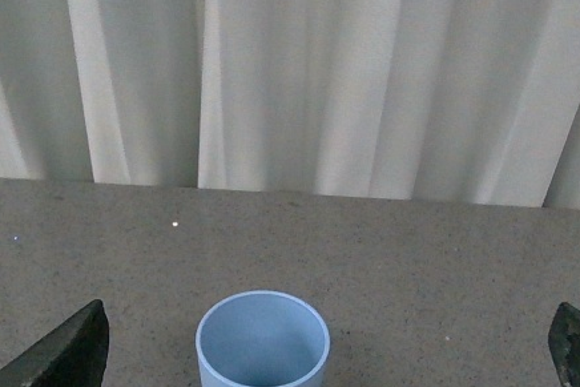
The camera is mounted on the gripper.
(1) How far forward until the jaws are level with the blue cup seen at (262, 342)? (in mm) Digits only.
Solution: 196
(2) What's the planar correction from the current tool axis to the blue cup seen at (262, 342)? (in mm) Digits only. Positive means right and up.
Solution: -17, -195
